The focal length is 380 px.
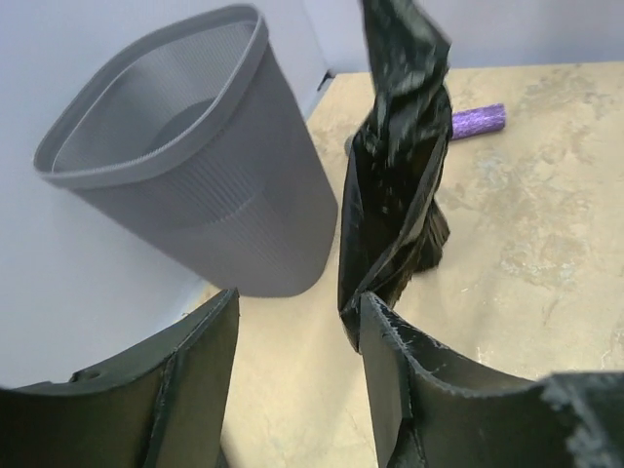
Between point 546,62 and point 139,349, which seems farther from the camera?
point 546,62

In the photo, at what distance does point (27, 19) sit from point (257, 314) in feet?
1.422

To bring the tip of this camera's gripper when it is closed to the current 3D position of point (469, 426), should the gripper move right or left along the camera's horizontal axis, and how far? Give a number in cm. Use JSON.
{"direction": "right", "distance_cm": 2.9}

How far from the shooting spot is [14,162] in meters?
0.414

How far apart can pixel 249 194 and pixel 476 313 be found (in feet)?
0.940

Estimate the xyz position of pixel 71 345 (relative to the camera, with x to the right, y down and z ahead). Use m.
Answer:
(-0.323, 0.142, 0.493)

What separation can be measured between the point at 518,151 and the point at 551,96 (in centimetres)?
12.0

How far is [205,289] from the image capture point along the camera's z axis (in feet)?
2.003

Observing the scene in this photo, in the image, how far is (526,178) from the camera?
1.658 feet

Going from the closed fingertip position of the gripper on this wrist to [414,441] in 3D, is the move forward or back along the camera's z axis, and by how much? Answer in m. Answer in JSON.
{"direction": "back", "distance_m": 0.077}

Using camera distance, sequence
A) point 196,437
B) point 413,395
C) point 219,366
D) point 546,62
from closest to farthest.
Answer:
point 413,395
point 196,437
point 219,366
point 546,62

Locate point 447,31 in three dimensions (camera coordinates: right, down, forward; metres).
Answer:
(0.224, -0.357, 0.654)

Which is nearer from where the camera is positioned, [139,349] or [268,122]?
[139,349]

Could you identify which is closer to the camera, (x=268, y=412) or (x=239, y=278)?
(x=268, y=412)

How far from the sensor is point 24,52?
40.7 centimetres

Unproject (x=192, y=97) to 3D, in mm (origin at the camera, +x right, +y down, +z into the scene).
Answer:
(-177, -196, 534)

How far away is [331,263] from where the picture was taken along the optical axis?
54.6 centimetres

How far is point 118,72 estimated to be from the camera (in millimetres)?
481

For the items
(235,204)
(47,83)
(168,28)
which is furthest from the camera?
(168,28)

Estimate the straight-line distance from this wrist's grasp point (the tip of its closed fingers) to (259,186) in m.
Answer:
0.255

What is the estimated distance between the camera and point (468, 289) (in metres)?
0.452

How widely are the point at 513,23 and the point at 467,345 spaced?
516 mm

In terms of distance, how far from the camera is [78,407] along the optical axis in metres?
0.048

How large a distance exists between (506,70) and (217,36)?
47.5cm

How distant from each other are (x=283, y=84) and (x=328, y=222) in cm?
20.5

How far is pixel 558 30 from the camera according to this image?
1.898 ft

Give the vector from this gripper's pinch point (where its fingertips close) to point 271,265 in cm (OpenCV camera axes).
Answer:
(-4.9, 1.1, 32.1)
